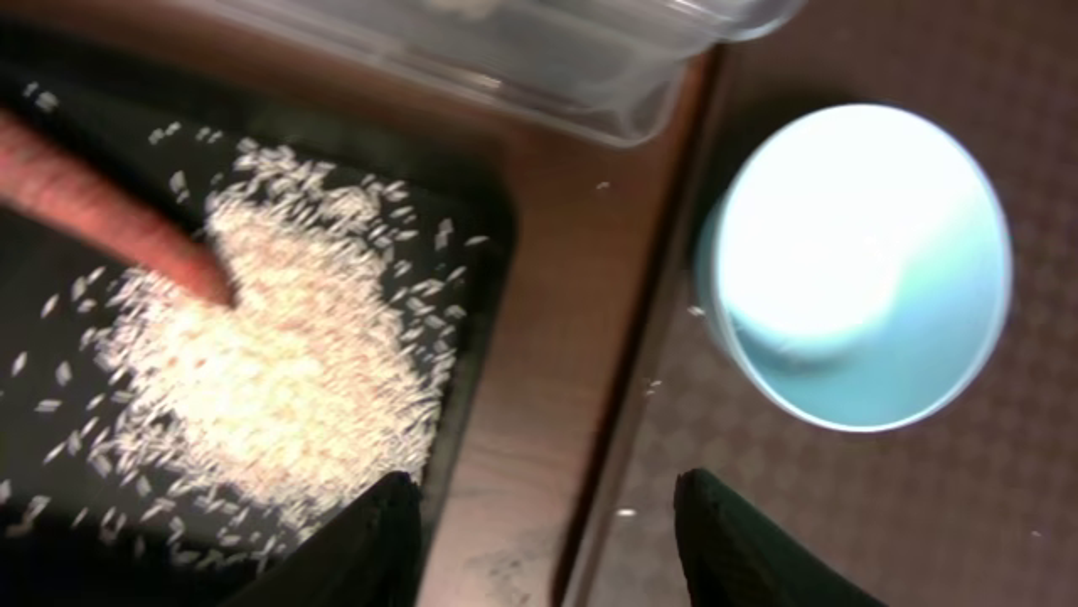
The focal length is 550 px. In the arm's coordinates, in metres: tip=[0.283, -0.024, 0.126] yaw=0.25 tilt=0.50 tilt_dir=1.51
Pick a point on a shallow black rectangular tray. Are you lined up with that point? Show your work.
Shallow black rectangular tray: at (125, 98)
Where the gripper would land: (486, 390)
Gap right in the picture ≈ -0.137 m
Gap up in the picture ≈ 0.113 m
Picture right, in the arm's axes = (cos(yaw), sin(yaw)) = (cos(0.25), sin(0.25)) = (0.969, 0.247)
Picture up, in the arm's axes = (-sin(yaw), cos(yaw)) = (-0.247, 0.969)
Move = gap right * picture right + gap up * picture up = -0.137 * (0.969, 0.247) + 0.113 * (-0.247, 0.969) = (-0.161, 0.076) m
Goal = tip + move = (0.283, -0.024) + (-0.161, 0.076) = (0.122, 0.052) m
Length of the move = sqrt((-0.161)^2 + 0.076^2) = 0.178 m
Lined up (within 0.02 m)? 0.178 >= 0.02, so no
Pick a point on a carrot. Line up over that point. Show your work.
Carrot: at (54, 188)
Where the gripper would land: (486, 390)
Gap right in the picture ≈ -0.148 m
Gap up in the picture ≈ 0.074 m
Picture right, in the arm's axes = (cos(yaw), sin(yaw)) = (cos(0.25), sin(0.25)) = (0.969, 0.247)
Picture up, in the arm's axes = (-sin(yaw), cos(yaw)) = (-0.247, 0.969)
Move = gap right * picture right + gap up * picture up = -0.148 * (0.969, 0.247) + 0.074 * (-0.247, 0.969) = (-0.162, 0.035) m
Goal = tip + move = (0.283, -0.024) + (-0.162, 0.035) = (0.121, 0.011) m
Length of the move = sqrt((-0.162)^2 + 0.035^2) = 0.166 m
Lined up already (within 0.02 m)? 0.166 >= 0.02, so no
